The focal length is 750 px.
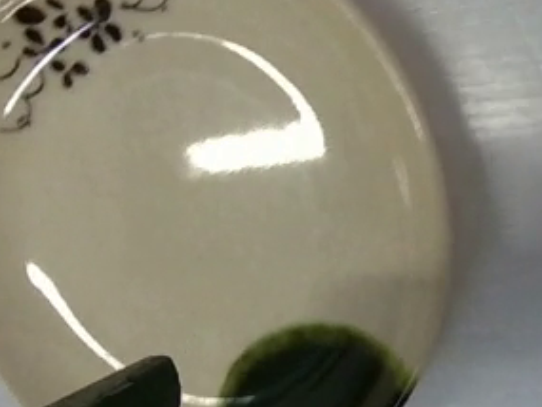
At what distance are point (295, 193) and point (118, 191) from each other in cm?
5.4

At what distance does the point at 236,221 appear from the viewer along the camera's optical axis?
20.3 cm

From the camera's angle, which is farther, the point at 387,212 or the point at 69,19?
the point at 69,19

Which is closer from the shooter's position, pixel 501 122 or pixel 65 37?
pixel 501 122

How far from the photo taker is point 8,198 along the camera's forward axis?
0.235 meters

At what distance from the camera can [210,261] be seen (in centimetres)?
20.9

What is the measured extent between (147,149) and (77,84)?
0.027 meters

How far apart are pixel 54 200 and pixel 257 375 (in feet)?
0.258

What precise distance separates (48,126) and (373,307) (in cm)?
10.6

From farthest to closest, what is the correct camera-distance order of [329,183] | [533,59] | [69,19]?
[69,19] → [329,183] → [533,59]

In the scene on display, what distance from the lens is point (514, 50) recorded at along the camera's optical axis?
0.166 meters

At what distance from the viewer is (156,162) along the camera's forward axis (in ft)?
0.696

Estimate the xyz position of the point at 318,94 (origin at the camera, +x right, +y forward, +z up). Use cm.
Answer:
(1.2, 18.6, 2.6)

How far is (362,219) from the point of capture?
18.4 cm

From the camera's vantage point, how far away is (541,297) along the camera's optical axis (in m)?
0.170

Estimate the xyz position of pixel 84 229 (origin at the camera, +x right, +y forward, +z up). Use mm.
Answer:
(-52, 227, -8)

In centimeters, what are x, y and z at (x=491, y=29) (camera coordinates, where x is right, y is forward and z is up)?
(5.0, 16.8, 4.0)

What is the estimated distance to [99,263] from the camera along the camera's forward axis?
0.744ft

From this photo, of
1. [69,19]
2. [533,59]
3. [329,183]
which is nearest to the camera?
[533,59]

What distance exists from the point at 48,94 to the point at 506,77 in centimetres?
12.6

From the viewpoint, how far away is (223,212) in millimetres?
204

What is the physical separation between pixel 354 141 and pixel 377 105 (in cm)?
1.0
